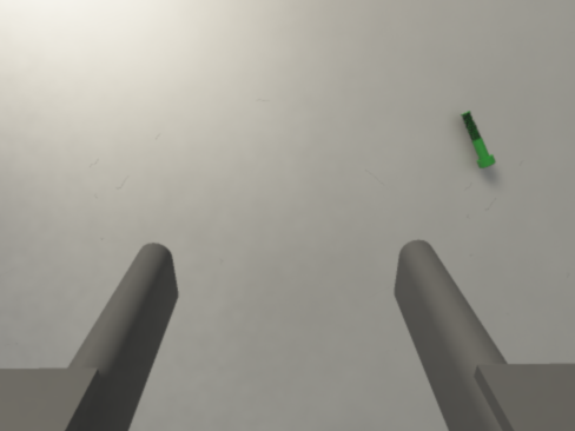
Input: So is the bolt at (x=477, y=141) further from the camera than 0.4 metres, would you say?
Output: no
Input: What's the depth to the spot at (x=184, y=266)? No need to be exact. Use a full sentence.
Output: From where the picture was taken, the spot at (x=184, y=266) is about 0.22 metres away.
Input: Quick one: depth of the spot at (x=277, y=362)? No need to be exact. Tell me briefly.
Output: The spot at (x=277, y=362) is at a depth of 0.23 metres.
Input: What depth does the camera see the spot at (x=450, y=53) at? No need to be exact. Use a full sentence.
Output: The distance between the lens and the spot at (x=450, y=53) is 0.23 metres.
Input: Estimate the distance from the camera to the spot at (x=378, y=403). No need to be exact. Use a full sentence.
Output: Looking through the camera, the spot at (x=378, y=403) is about 0.24 metres away.
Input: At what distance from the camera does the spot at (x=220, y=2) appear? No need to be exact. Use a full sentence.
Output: Looking through the camera, the spot at (x=220, y=2) is about 0.21 metres away.
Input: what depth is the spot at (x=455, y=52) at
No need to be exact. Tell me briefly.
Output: The scene depth at the spot at (x=455, y=52) is 0.23 metres.
